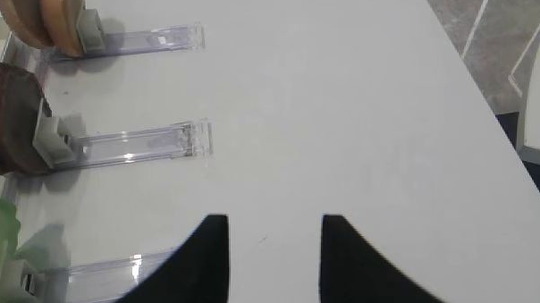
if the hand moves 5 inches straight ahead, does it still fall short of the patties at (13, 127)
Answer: Yep
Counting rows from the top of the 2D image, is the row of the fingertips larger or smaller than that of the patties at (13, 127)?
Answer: Larger
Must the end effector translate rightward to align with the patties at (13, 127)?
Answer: Nope
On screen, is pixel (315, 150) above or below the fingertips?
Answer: Above
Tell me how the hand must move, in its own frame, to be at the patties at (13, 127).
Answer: 7.6 inches to the left, 1.4 inches down and 8.2 inches forward
